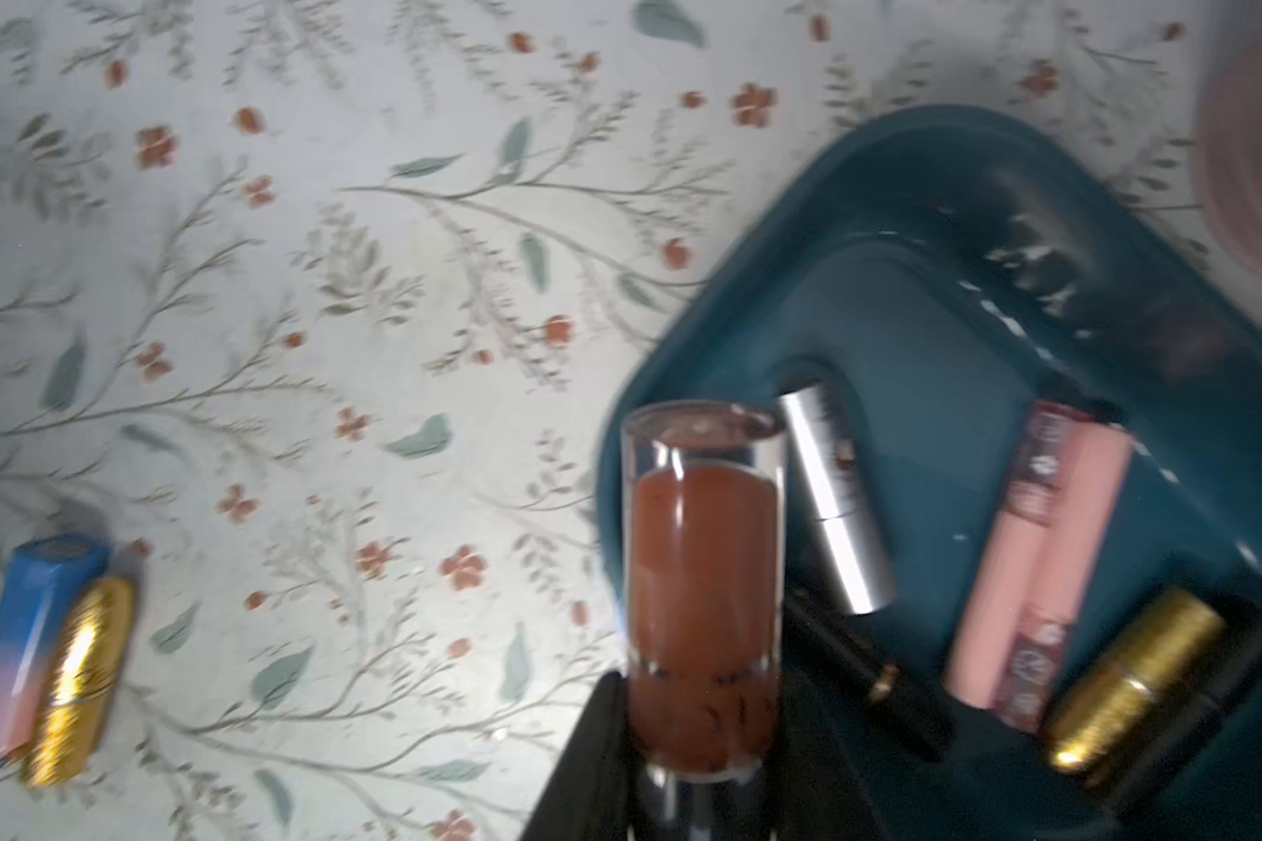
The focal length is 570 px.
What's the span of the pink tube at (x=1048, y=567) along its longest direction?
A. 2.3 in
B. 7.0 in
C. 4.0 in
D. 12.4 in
C

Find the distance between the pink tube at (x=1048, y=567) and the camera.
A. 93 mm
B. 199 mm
B

